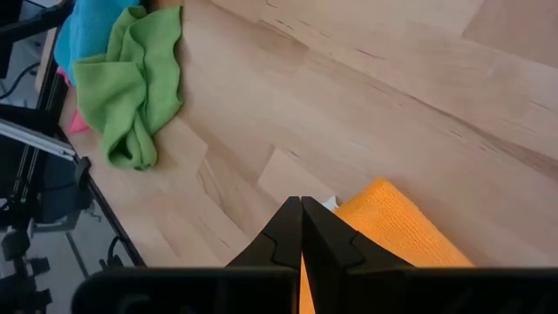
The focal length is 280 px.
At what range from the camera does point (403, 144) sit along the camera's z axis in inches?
8.03

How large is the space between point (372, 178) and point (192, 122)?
0.720 ft

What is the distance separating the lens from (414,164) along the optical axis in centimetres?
19.9

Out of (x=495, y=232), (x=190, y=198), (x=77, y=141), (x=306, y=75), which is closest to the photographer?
(x=495, y=232)

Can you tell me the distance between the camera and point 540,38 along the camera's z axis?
0.165m

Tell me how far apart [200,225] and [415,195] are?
0.225m

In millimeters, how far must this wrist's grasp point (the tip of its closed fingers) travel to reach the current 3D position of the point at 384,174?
123

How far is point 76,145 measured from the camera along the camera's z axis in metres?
0.522

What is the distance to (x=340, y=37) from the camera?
23.6 centimetres

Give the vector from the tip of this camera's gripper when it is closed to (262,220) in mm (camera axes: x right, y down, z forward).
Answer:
(-25, 40, 161)

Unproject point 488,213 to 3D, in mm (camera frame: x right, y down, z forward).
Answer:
(131, 34, 174)

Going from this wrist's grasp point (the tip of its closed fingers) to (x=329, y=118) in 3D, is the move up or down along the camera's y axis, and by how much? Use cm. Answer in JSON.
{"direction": "up", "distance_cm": 5.3}

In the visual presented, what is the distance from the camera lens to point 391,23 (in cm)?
21.3

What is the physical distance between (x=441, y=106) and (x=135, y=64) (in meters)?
0.355

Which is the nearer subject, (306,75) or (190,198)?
(306,75)

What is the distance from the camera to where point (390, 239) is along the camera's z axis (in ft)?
0.580

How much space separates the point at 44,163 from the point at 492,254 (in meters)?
0.767

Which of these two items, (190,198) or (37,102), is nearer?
(190,198)

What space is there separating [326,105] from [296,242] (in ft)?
0.611

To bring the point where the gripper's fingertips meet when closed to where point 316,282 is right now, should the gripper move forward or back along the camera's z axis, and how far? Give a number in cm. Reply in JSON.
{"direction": "back", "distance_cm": 2.8}

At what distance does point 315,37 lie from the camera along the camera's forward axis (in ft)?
0.817

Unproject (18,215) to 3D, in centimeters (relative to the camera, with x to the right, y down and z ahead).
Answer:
(-58.3, 12.6, 63.1)

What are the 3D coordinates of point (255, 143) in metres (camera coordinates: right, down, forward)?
(-0.022, -0.015, 0.280)

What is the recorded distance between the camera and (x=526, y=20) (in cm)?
16.9

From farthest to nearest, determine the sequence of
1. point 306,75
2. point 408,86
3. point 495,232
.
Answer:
1. point 306,75
2. point 408,86
3. point 495,232

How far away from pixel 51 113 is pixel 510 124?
72.2cm
